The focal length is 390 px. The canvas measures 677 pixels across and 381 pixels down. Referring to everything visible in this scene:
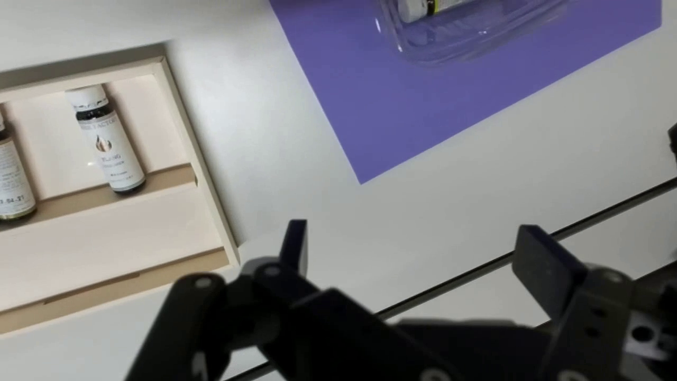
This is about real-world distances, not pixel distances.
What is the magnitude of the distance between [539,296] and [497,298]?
0.425 m

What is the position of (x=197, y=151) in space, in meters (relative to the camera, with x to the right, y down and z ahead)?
(-0.114, -0.033, 0.309)

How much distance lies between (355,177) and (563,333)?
0.958 feet

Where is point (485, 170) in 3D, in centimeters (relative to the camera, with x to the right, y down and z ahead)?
(15.4, -2.4, 41.2)

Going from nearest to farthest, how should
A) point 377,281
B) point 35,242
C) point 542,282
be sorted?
point 542,282
point 35,242
point 377,281

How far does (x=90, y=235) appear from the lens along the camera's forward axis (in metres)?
0.323

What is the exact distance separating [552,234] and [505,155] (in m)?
0.161

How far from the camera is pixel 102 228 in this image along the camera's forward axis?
0.323 metres

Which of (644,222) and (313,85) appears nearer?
(313,85)

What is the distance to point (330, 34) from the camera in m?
0.302

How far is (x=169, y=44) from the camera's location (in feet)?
0.903

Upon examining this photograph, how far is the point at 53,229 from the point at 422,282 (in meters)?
0.374

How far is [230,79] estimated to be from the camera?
297mm

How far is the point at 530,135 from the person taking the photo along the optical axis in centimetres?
40.6

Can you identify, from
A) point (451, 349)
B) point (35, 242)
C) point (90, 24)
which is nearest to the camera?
point (451, 349)

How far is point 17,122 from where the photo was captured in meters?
0.271

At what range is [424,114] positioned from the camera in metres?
0.359

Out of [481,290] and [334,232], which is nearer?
[334,232]

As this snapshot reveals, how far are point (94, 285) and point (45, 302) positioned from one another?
41 millimetres

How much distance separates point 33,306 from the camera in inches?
13.22

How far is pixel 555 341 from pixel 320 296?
5.2 cm

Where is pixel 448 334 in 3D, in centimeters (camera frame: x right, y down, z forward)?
(2.6, 3.4, 9.3)

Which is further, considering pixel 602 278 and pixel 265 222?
pixel 265 222
